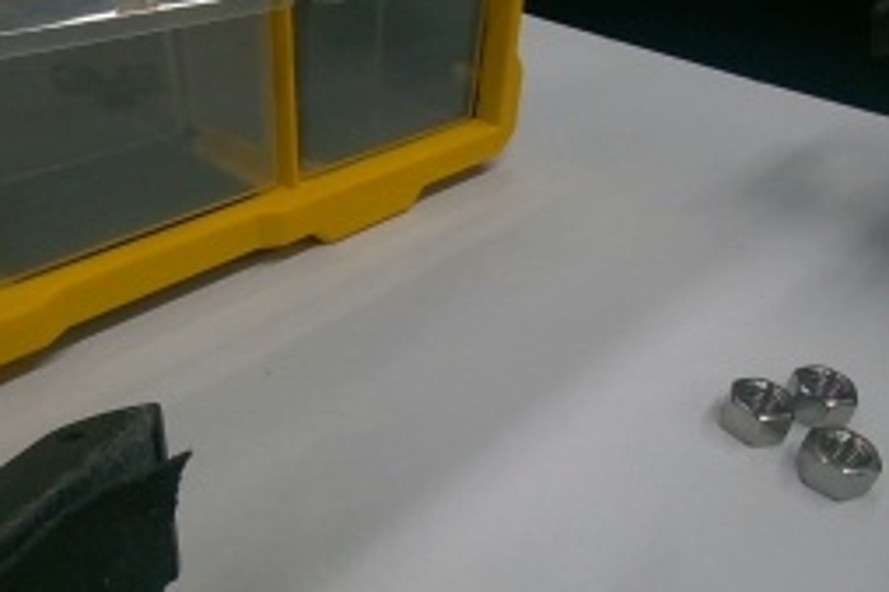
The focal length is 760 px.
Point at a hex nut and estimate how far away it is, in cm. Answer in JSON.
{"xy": [824, 390], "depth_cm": 25.3}
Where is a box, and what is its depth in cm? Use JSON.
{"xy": [92, 89], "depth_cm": 22.4}
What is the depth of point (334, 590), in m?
0.19
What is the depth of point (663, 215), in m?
0.37
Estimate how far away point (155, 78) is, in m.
0.24
